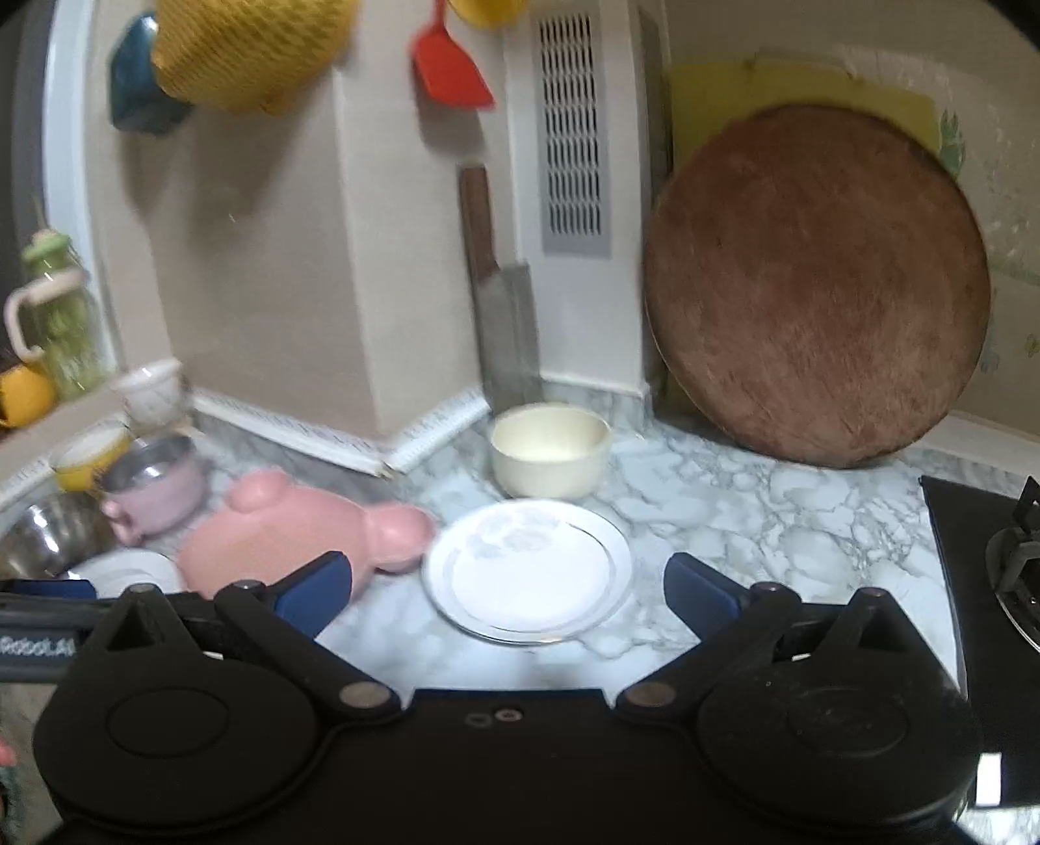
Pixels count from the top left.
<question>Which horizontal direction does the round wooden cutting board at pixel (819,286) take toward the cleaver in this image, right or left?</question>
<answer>left</answer>
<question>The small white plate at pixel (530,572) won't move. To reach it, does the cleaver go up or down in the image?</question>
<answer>down</answer>
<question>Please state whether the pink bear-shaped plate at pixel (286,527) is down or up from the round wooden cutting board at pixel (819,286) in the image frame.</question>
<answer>down</answer>
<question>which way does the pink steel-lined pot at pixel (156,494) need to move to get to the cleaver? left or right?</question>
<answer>right</answer>
